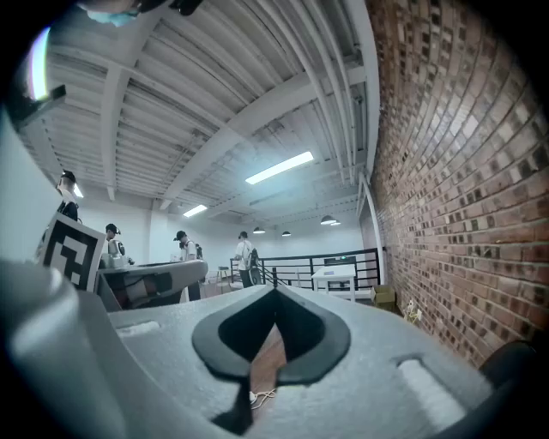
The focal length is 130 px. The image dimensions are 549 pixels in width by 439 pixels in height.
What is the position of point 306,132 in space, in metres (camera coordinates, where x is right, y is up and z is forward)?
(0.519, 1.472, 1.876)

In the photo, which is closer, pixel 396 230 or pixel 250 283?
pixel 396 230

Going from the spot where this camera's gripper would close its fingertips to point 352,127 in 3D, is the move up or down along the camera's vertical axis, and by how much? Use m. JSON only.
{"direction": "up", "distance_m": 1.283}

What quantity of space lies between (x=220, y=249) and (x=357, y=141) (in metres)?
5.851

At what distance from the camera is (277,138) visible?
1979 millimetres

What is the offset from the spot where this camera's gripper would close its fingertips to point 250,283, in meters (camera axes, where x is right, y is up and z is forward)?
(-0.542, -1.348, 2.637)

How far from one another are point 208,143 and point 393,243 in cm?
325.3

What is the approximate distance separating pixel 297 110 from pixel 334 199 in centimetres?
338.8

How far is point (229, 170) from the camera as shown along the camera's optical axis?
274.6 centimetres

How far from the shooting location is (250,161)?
2.527 m

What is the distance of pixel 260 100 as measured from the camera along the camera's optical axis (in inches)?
47.26

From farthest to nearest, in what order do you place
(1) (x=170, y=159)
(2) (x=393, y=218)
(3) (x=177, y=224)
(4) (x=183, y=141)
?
(3) (x=177, y=224) > (1) (x=170, y=159) > (4) (x=183, y=141) > (2) (x=393, y=218)

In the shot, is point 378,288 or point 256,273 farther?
point 256,273

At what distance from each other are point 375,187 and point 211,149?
2.915 metres

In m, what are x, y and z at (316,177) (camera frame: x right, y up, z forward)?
(0.921, 0.981, 2.780)

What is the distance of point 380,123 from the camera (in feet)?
3.206

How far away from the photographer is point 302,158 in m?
1.671

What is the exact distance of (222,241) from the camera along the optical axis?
18.132 feet

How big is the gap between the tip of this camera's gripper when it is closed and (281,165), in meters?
1.917

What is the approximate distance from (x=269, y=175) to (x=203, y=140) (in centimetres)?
124.9

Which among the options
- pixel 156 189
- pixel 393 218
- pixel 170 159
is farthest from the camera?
pixel 156 189

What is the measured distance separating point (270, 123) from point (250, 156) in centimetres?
83.8

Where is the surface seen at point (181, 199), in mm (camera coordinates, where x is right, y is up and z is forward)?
(-3191, 748, 3835)

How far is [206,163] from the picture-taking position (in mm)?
1906

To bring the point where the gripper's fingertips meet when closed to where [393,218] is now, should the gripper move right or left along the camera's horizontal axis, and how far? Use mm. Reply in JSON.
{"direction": "right", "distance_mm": 1657}

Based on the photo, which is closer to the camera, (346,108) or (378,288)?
(346,108)

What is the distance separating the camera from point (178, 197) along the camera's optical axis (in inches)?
145.81
